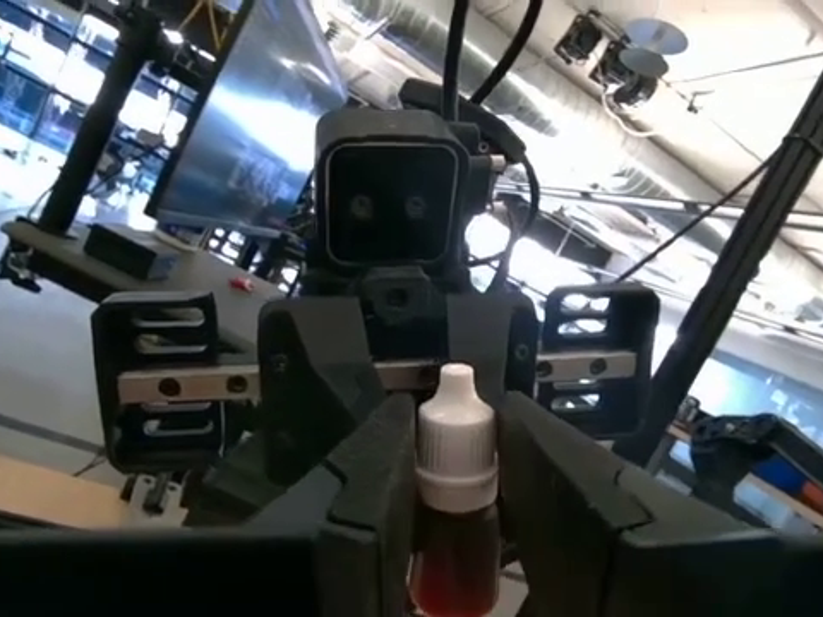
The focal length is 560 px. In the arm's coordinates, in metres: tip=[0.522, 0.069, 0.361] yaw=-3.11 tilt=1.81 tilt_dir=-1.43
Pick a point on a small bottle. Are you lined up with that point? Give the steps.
Small bottle: at (458, 436)
Going straight down, the gripper lands at: (452, 410)
Error right in the image ≈ 0.001 m
Error up in the image ≈ -0.011 m
Image right, in the arm's axes = (cos(yaw), sin(yaw)) = (cos(-3.11), sin(-3.11)) = (-1.000, -0.032)
Image up, in the arm's axes = (-sin(yaw), cos(yaw)) = (0.032, -1.000)
Move = error right × image right + error up × image up = 0.001 × (-1.000, -0.032) + (-0.011) × (0.032, -1.000) = (-0.001, 0.011) m
Target = tip + move = (0.522, 0.069) + (-0.001, 0.011) = (0.521, 0.080) m
Length of the move = √((-0.001)² + 0.011²) = 0.011 m
Lined up (within 0.02 m)? 0.011 < 0.02, so yes
